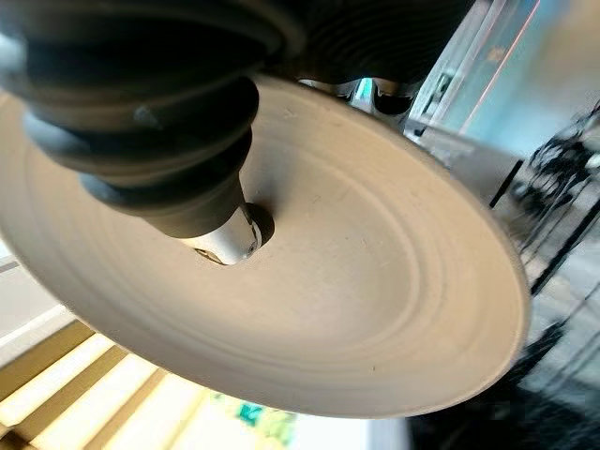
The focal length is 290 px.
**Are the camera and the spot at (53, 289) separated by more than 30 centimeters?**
No

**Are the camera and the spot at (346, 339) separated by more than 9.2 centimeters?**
Yes

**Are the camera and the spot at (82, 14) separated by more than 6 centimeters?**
No

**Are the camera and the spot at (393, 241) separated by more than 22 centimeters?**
No

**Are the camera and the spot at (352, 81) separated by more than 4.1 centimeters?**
Yes

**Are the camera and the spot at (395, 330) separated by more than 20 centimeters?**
No

